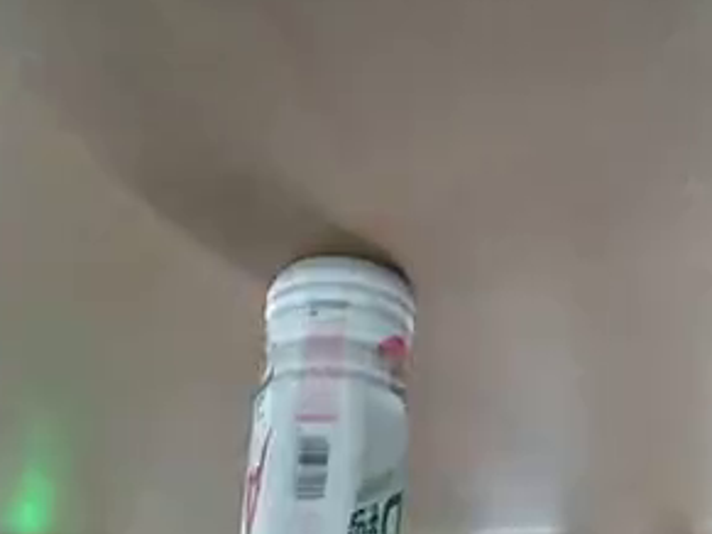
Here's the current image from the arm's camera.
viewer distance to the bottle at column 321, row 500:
36 cm
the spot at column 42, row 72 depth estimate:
33 cm
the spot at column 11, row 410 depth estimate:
62 cm
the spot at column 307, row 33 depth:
30 cm
